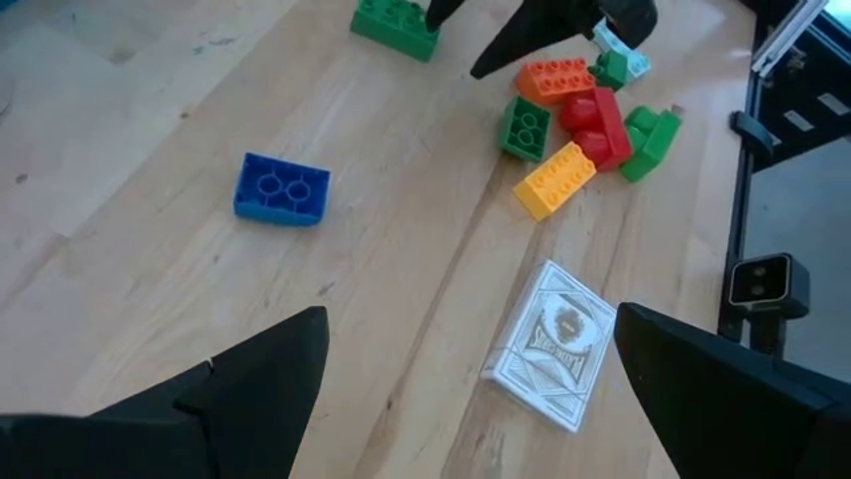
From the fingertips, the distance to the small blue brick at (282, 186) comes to 17.8 centimeters.
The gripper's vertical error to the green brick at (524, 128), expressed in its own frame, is 2.7 centimeters up.
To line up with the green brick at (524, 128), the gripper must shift right.
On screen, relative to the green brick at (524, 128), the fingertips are lower.
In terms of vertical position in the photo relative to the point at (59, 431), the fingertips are further up.
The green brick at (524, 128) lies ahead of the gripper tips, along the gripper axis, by 23.8 centimeters.
